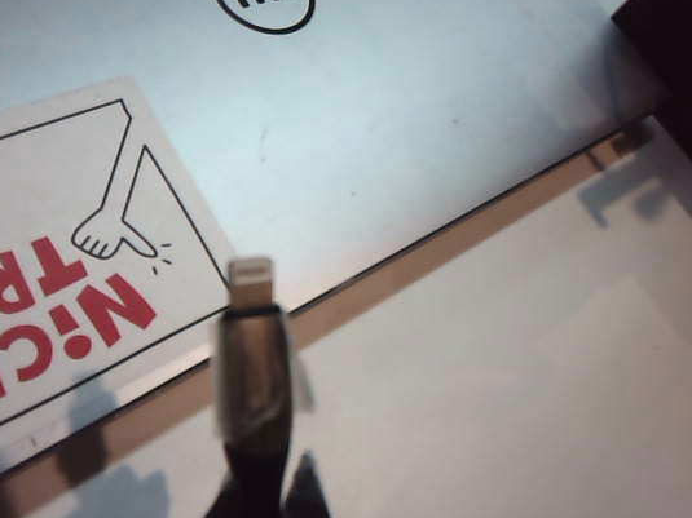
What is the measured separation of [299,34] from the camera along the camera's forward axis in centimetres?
22.3

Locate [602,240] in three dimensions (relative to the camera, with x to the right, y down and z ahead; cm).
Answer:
(11.1, -0.8, 25.9)

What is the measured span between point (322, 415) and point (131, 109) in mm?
117

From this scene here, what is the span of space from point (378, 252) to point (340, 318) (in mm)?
28

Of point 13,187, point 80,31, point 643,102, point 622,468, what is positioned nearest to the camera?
point 13,187

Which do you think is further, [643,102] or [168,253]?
[643,102]

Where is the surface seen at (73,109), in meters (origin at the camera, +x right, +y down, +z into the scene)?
(-0.085, -0.047, 0.182)

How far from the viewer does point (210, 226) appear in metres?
0.182

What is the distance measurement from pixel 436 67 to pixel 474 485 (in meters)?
0.159

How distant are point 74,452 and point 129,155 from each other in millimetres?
89

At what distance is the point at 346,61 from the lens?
8.86 inches

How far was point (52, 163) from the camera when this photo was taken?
0.568ft

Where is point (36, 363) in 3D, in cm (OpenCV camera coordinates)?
(-8.0, 2.7, 15.2)

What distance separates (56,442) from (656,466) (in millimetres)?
206

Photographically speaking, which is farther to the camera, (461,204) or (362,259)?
(461,204)

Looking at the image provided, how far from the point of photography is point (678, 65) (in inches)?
10.84

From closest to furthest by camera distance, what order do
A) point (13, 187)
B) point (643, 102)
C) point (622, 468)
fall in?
point (13, 187)
point (622, 468)
point (643, 102)

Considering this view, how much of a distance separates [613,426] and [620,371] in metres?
0.023

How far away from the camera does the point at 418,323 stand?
21.5cm

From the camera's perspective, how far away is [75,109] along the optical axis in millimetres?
182

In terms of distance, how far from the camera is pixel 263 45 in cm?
21.5

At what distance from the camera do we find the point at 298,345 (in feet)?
0.649
